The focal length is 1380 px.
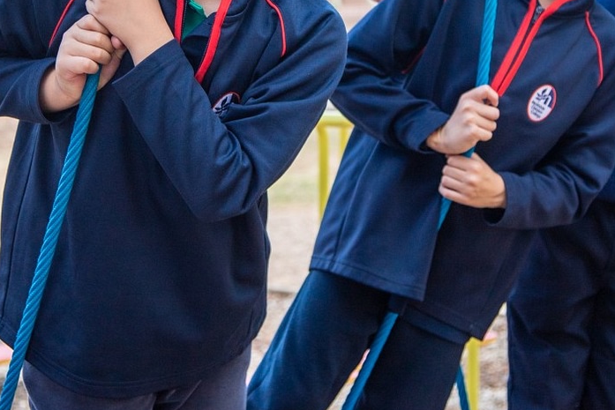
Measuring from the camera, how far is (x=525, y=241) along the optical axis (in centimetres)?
249

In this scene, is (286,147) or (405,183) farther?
(405,183)

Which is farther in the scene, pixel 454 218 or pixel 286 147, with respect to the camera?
pixel 454 218

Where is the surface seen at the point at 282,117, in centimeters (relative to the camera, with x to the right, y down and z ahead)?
(-3, -11, 178)

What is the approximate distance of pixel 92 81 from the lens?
171 centimetres

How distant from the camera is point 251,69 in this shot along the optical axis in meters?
1.83

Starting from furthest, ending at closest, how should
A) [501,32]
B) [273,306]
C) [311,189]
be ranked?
[311,189] > [273,306] > [501,32]

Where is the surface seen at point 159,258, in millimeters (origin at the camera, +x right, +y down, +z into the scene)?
(-195, 71, 1815)

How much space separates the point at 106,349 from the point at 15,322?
15 cm

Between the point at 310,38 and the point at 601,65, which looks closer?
the point at 310,38

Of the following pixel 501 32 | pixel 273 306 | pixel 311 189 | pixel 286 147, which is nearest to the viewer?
pixel 286 147

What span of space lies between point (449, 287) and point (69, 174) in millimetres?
924

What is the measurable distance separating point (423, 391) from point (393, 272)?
0.78 ft

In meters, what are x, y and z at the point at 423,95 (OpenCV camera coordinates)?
(0.20, -0.19, 2.43)

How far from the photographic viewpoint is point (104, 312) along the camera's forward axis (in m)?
1.80

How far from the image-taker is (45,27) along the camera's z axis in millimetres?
1828

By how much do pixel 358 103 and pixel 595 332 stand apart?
73 cm

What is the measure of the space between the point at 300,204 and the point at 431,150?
24.0ft

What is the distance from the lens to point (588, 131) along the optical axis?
2.42 meters

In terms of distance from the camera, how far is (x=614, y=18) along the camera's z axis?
2.49 meters

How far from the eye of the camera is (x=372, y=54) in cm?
242

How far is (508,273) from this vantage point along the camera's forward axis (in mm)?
2480

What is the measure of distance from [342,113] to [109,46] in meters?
0.73
